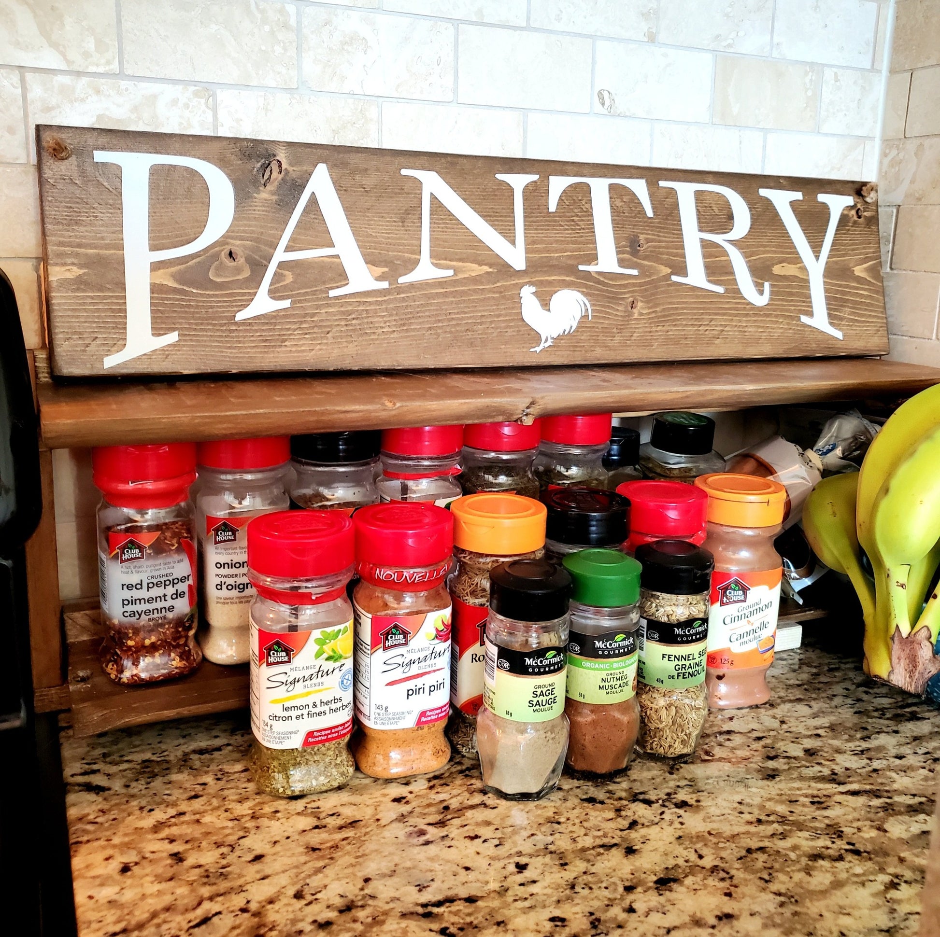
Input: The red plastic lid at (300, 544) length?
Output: Approximately 4.9 centimetres
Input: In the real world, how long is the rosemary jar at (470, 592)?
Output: Approximately 13.0 centimetres
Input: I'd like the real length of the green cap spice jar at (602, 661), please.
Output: Approximately 11.0 centimetres
